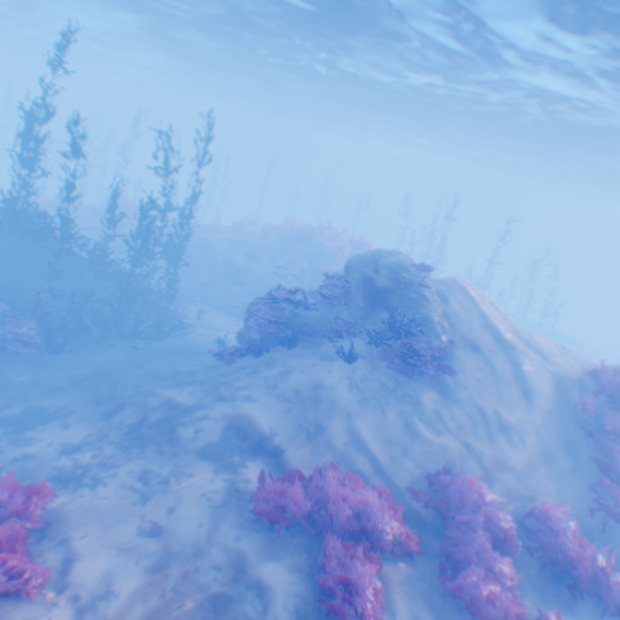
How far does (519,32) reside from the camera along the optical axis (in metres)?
19.5

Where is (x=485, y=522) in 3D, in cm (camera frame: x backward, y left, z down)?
(-1026, -311, 373)

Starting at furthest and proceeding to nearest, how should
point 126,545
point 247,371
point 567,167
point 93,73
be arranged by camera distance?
point 93,73 → point 567,167 → point 247,371 → point 126,545

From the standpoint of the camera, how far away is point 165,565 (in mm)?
8721

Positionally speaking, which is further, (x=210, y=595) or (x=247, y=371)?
(x=247, y=371)

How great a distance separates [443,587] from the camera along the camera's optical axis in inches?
354

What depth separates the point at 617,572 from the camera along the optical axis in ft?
34.5

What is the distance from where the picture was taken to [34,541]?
9.08 meters

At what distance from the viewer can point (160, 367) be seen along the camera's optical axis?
1625 cm

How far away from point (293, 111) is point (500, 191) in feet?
114

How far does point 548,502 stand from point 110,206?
16.3m

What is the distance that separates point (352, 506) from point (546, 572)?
387 centimetres

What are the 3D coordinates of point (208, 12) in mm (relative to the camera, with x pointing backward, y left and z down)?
(-27420, 4609, -13733)

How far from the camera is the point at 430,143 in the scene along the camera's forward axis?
49823 millimetres

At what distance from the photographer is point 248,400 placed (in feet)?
40.7

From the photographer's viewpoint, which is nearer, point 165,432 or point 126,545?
point 126,545

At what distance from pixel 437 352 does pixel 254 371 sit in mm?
4161

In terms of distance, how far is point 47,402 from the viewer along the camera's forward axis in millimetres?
14357

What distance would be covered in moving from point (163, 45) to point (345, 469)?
3489cm

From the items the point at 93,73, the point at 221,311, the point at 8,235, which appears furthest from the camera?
the point at 93,73

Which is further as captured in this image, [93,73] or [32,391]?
[93,73]

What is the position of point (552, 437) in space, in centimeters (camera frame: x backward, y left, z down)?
(-1293, -542, 284)

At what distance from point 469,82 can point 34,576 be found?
2646cm
